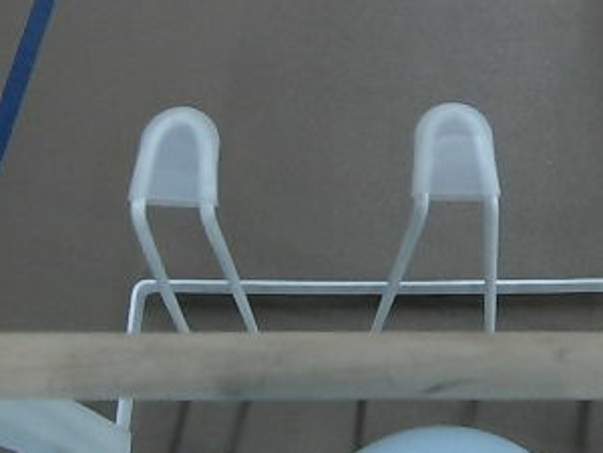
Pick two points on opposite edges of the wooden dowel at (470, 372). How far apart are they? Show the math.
Physical size ≈ 1.3 cm
Opposite edges: (470, 333), (470, 397)
Size in pixels = 397 - 333 = 64 px
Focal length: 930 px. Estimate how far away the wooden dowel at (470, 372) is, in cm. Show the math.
Depth = focal length × physical size / size in pixels = 930 × 1.3 / 64 = 18.9 cm
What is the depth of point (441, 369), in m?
0.183
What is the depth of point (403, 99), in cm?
40.2
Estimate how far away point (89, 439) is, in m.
0.289
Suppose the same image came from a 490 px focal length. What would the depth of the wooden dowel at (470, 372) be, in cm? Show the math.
Depth = focal length × physical size / size in pixels = 490 × 1.3 / 64 = 10.0 cm
